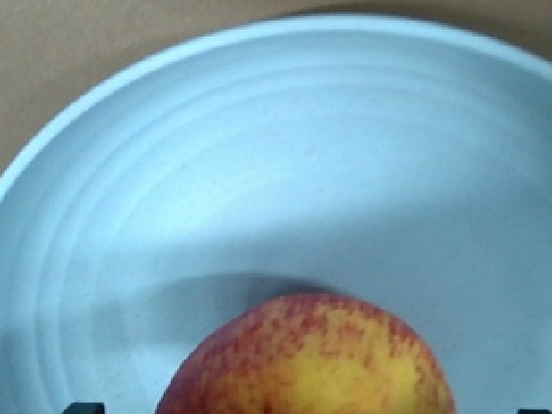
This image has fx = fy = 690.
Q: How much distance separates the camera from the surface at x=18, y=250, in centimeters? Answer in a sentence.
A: Measured from the camera, the surface at x=18, y=250 is 18.3 centimeters away.
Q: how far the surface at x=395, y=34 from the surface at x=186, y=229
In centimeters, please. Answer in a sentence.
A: The surface at x=395, y=34 and the surface at x=186, y=229 sit about 7.7 centimeters from each other.
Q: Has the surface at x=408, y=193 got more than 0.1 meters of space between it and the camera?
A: Yes.
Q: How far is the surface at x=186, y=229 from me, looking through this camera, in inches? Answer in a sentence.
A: Measured from the camera, the surface at x=186, y=229 is 7.4 inches away.
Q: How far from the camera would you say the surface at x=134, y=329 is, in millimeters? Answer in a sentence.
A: From the viewpoint of this photo, the surface at x=134, y=329 is 202 millimeters away.
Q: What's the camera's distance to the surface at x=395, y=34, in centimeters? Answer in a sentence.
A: The range from the camera to the surface at x=395, y=34 is 14.9 centimeters.
